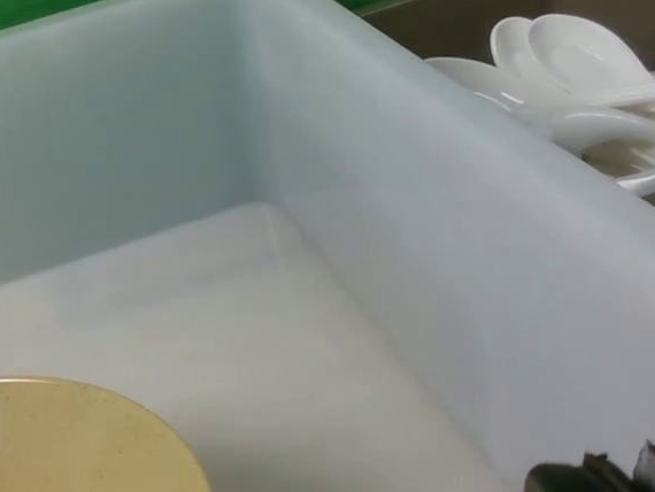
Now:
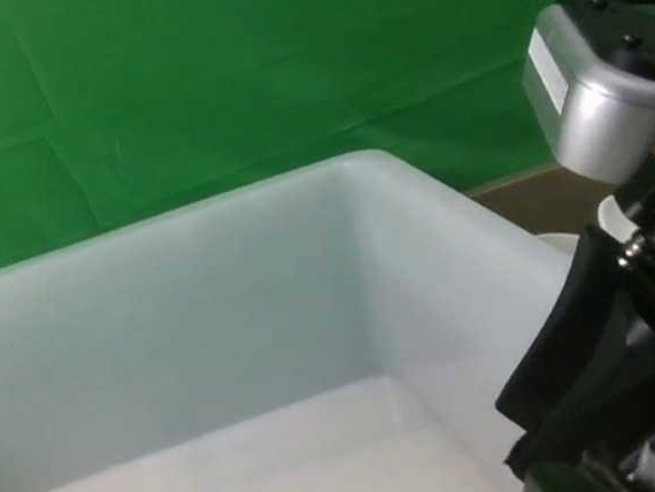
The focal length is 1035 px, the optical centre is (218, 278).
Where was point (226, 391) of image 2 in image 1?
[100, 216]
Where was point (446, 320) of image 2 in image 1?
[327, 149]
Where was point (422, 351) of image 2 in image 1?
[302, 180]
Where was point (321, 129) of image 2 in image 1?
out of view
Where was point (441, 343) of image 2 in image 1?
[322, 173]
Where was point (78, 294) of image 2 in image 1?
out of view
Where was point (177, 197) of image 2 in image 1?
[49, 3]
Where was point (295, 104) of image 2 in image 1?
out of view
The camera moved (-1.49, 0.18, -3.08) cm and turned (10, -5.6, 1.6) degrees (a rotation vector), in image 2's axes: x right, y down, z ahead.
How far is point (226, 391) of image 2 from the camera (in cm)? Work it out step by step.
Match in image 1: (100, 216)
Lens distortion: small
Corrected for the turn = (100, 216) rotated by (-10, 5.6, -1.6) degrees = (202, 399)
Parallax in x = 202 - 226 = -24 px
Pixels from centre = 202 - 218 = -16 px
Depth = (focal length × move right - pixels from centre × move ahead) / parallax = (1035 × (-1.49) - (-16) × (-3.08)) / (-24) = (-1542.15 - 49.28) / (-24) = -1591.43 / (-24) = 66.3 cm
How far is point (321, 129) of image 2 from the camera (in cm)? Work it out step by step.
Match in image 1: out of view, so can't triangulate
Depth by eye ≈ 68.2 cm
